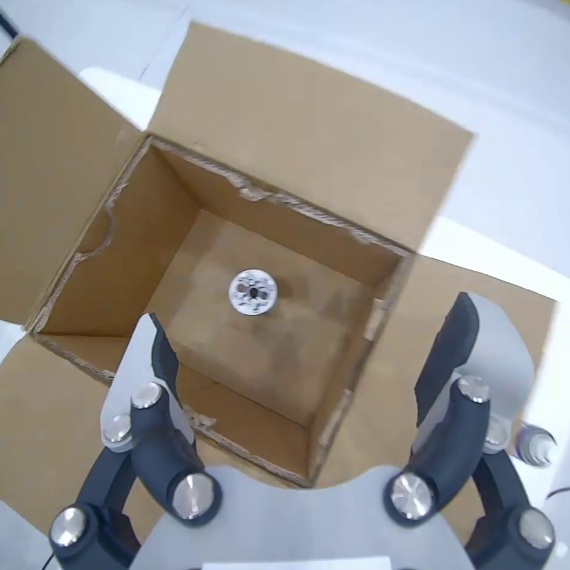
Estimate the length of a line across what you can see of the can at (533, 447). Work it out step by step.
Physical size ≈ 4.2 cm
Endpoints: (527, 464), (541, 428)
Size in pixels = √((541 − 527)² + (464 − 428)²) = 39 px
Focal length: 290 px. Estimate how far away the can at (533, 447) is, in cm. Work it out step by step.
Depth = focal length × physical size / size in pixels = 290 × 4.2 / 39 = 31.2 cm
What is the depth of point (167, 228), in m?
0.400
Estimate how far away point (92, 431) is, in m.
0.239
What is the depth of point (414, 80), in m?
1.214
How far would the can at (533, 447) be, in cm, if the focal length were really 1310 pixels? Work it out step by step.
Depth = focal length × physical size / size in pixels = 1310 × 4.2 / 39 = 141.1 cm
